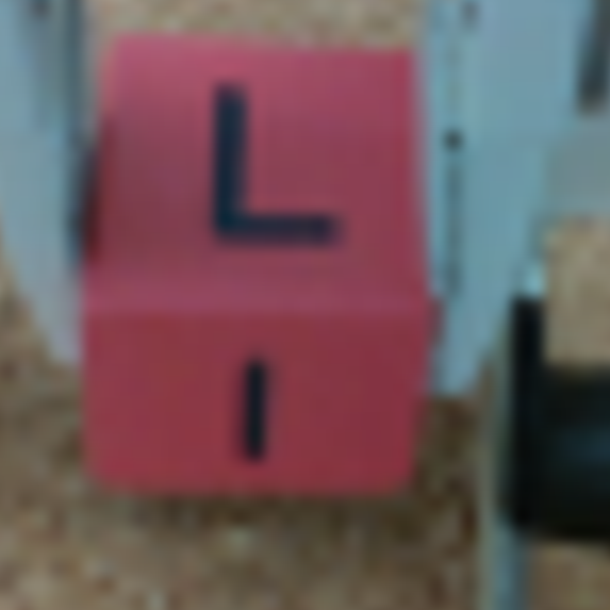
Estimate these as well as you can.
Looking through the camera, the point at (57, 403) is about 21.1 centimeters away.
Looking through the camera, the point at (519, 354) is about 27.6 centimeters away.
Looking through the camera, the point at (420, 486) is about 20.2 centimeters away.
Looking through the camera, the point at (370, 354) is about 18.1 centimeters away.
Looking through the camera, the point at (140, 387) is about 18.5 centimeters away.
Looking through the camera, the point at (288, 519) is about 20.0 centimeters away.
